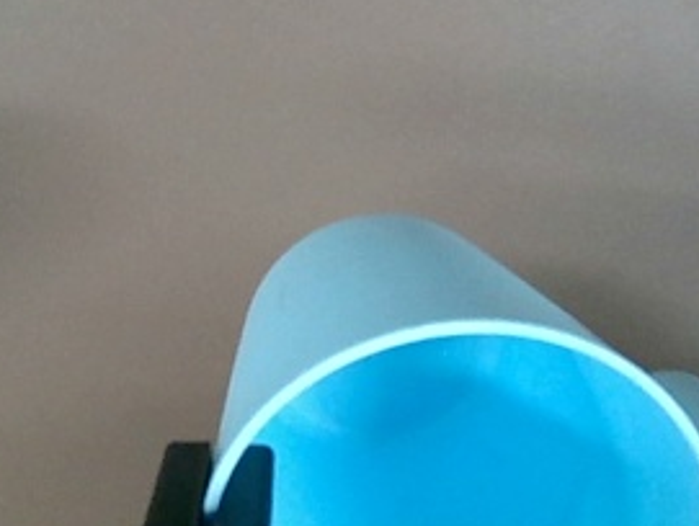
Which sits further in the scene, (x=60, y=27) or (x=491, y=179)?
(x=491, y=179)

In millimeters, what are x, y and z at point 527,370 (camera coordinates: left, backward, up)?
(-38, -222, -23)

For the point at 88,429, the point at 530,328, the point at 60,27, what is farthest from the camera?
the point at 88,429

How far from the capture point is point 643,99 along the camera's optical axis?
45.4 centimetres

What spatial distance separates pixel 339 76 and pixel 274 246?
8.1 cm

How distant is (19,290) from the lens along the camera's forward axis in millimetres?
436

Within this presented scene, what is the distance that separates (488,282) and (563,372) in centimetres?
4.2

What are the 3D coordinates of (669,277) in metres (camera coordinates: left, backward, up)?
(-0.149, -0.483, -0.006)

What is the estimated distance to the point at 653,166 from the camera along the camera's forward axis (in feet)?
1.52

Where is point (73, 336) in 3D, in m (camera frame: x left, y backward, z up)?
(0.124, -0.447, -0.033)

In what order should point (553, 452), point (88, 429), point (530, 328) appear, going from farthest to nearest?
point (88, 429)
point (553, 452)
point (530, 328)

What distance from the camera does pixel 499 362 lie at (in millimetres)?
233

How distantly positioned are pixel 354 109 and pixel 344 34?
3.3cm

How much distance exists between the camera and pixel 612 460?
0.19 metres

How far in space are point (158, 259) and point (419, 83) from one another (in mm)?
138

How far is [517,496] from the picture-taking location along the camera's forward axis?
0.21 m

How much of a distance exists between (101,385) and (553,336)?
34.8 cm

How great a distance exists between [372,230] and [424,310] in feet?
0.24

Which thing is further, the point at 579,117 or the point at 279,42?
the point at 579,117

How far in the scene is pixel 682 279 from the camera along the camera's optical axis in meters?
0.48

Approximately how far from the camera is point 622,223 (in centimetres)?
47.1

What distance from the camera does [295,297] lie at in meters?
0.19
